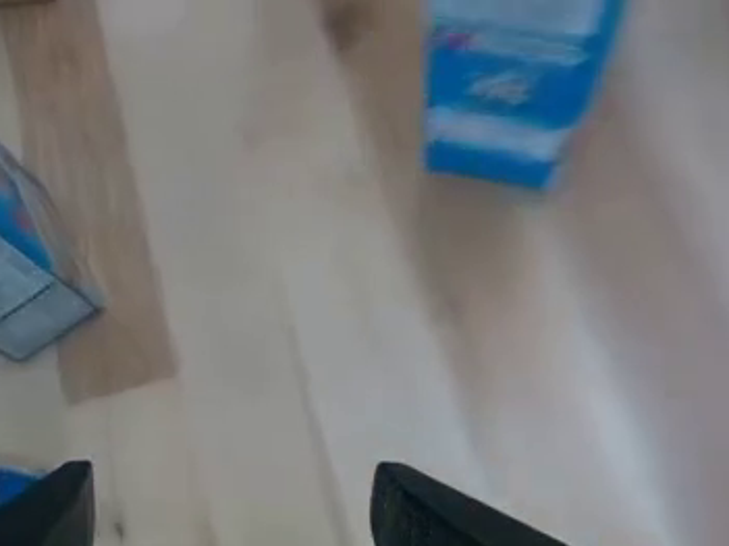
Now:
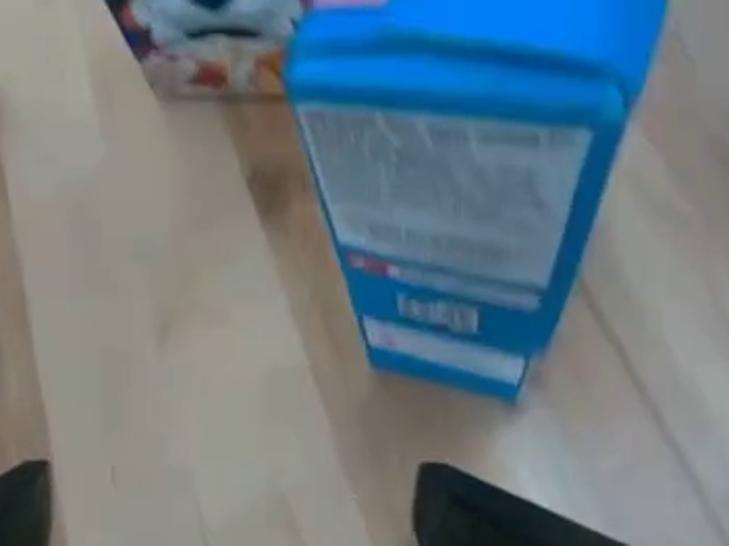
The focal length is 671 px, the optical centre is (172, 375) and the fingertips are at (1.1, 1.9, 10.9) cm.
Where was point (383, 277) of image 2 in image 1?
[463, 50]
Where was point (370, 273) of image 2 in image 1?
[454, 47]
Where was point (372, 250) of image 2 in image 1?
[463, 17]
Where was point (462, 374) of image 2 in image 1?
[504, 160]
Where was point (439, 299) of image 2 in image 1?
[503, 70]
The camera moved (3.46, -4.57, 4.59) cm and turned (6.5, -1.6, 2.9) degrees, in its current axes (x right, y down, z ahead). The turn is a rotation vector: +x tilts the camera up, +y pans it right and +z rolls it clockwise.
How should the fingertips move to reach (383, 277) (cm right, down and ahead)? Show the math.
Match in image 1: (463, 50)
Lens distortion: small
Without the rotation = (463, 50) rotated by (-6.5, 1.6, -2.9) degrees = (457, 122)
Shift in y = 122 − 277 = -155 px
Pixels from centre = 122 − 375 = -253 px
Depth = (focal length × move down − pixels from centre × move ahead) ÷ shift = (671 × (-4.57) − (-253) × 4.59) ÷ (-155) = (-3066.47 − (-1161.27)) ÷ (-155) = -1905.2 ÷ (-155) = 12.3 cm
Right of the camera = (x − centre x) × depth ÷ focal length = (383 − 172) × 12.3 ÷ 671 = 3.9 cm
Down from the camera = (y − centre y) × depth ÷ focal length = (277 − 375) × 12.3 ÷ 671 = -1.8 cm
From the fingertips = (right, down, depth) − fingertips = (3.9, -1.8, 12.3) − (1.1, 1.9, 10.9) = (2.8, -3.7, 1.4) cm
If I closed now, would that point be between the fingertips? no
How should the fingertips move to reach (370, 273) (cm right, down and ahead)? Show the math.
Match in image 1: (454, 47)
Lens distortion: small
Without the rotation = (454, 47) rotated by (-6.5, 1.6, -2.9) degrees = (448, 120)
Shift in y = 120 − 273 = -153 px
Pixels from centre = 120 − 375 = -255 px
Depth = (focal length × move down − pixels from centre × move ahead) ÷ shift = (671 × (-4.57) − (-255) × 4.59) ÷ (-153) = (-3066.47 − (-1170.45)) ÷ (-153) = -1896.02 ÷ (-153) = 12.4 cm
Right of the camera = (x − centre x) × depth ÷ focal length = (370 − 172) × 12.4 ÷ 671 = 3.7 cm
Down from the camera = (y − centre y) × depth ÷ focal length = (273 − 375) × 12.4 ÷ 671 = -1.9 cm
From the fingertips = (right, down, depth) − fingertips = (3.7, -1.9, 12.4) − (1.1, 1.9, 10.9) = (2.6, -3.8, 1.5) cm
If I closed now, would that point be between the fingertips? no
